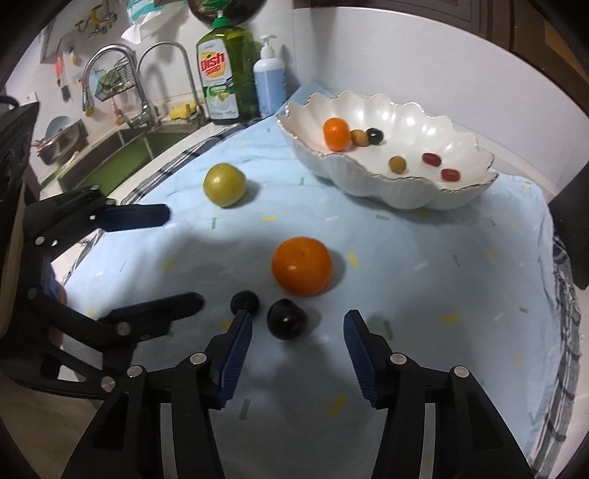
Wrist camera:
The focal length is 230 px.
### Taking min over x of the image's centre point and the light blue towel near (457, 286), which would be picked, the object or the centre?
the centre

### Trimming the image upward from its lower edge, which of the small orange fruit near (301, 261) or the green dish soap bottle near (221, 75) is the first to be trimmed off?
the small orange fruit

